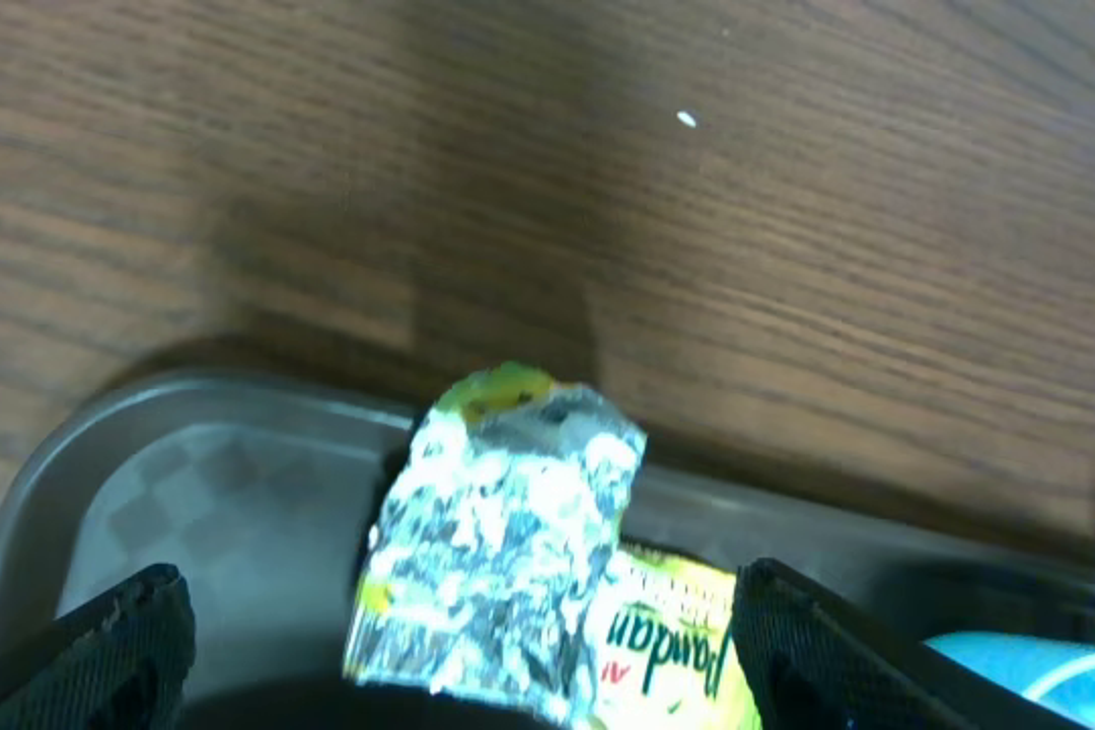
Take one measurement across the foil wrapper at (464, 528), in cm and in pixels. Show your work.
True span ≈ 5.7 cm
Endpoints: (383, 512), (609, 559)
Span in the image = √((609 - 383)² + (559 - 512)²) = 231 px
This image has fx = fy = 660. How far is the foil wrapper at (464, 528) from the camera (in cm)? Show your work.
Depth = focal length × true span / span in the image = 660 × 5.7 / 231 = 16.3 cm
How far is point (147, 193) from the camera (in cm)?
16.9
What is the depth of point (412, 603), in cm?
15.7
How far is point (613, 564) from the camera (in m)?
0.18
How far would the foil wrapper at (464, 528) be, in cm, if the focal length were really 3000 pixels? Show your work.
Depth = focal length × true span / span in the image = 3000 × 5.7 / 231 = 74.0 cm
